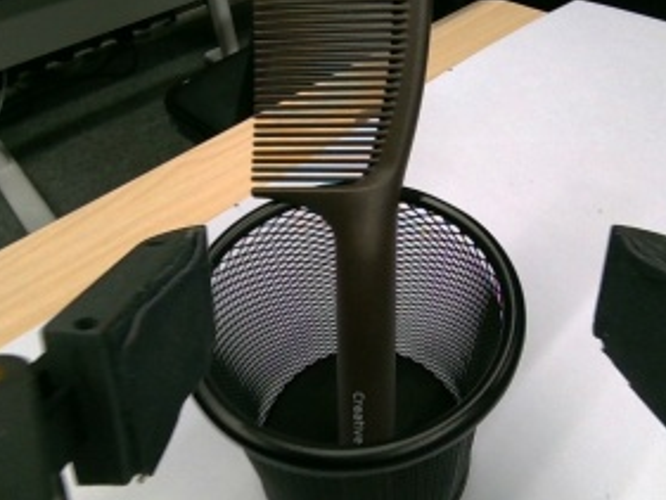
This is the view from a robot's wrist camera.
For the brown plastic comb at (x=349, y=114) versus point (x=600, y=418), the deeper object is point (x=600, y=418).
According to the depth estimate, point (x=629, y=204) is 28.4 cm from the camera.
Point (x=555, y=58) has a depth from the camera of 40.4 cm.
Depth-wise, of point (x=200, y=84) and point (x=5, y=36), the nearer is point (x=200, y=84).
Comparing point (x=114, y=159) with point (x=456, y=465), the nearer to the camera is point (x=456, y=465).
